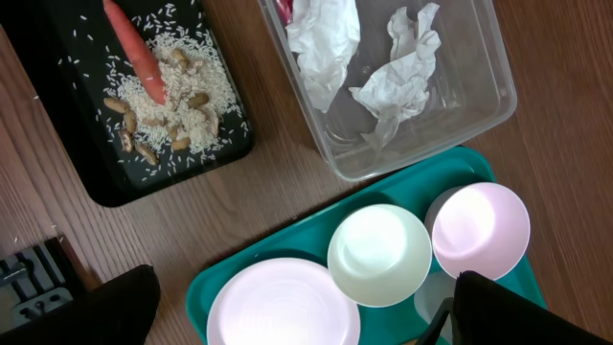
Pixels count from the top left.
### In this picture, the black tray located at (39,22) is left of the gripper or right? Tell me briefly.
Confirmed: left.

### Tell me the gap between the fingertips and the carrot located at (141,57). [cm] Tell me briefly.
My estimate: 32.2 cm.

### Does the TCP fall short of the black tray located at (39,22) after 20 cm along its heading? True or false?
True

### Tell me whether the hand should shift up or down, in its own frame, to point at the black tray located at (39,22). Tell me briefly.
It's up in the gripper's frame.

